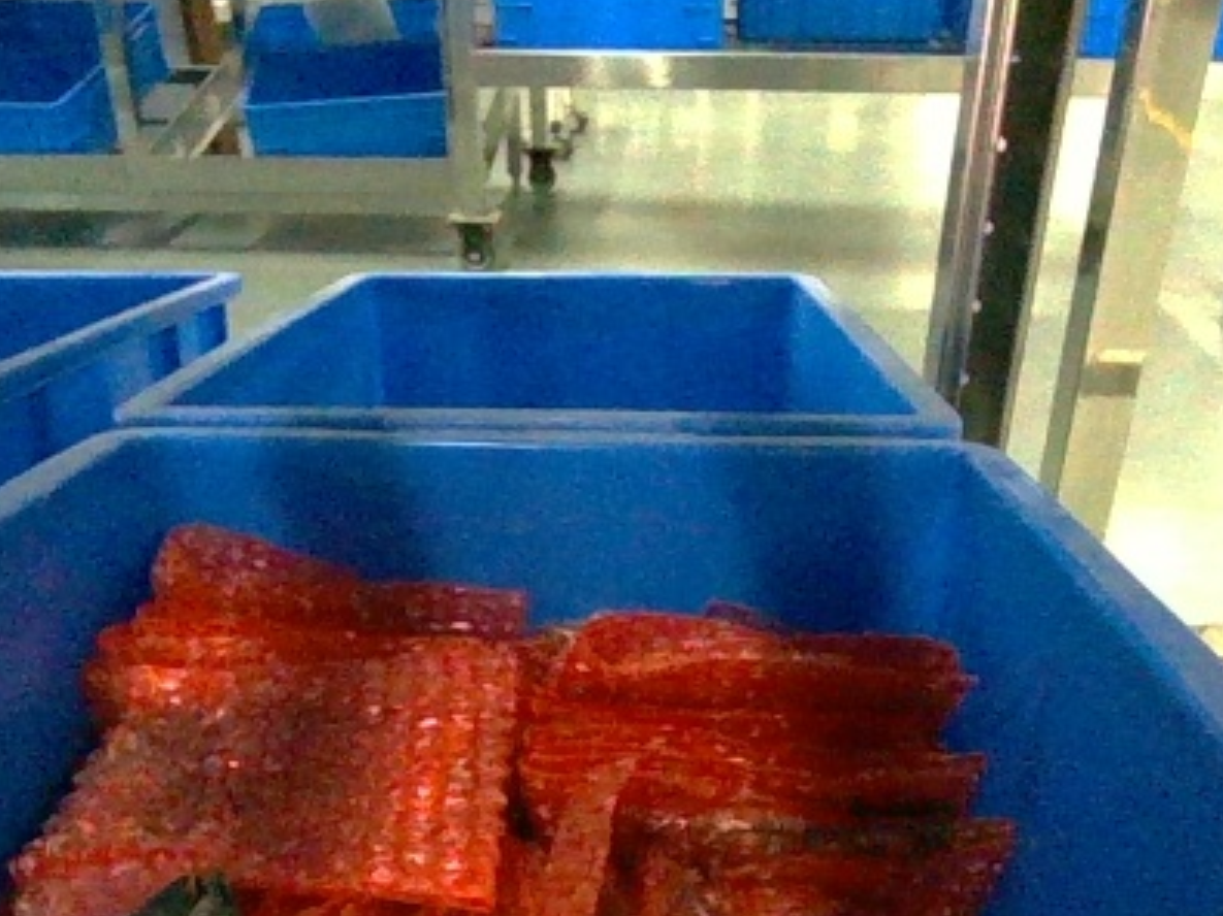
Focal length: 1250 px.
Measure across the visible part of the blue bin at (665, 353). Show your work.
True span: about 34.6 cm
Edge pixels: (231, 348), (900, 357)
Span in the image = sqrt((900 - 231)^2 + (357 - 348)^2) = 669 px
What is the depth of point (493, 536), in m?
0.495
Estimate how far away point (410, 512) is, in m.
0.491
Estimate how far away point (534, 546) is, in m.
0.496
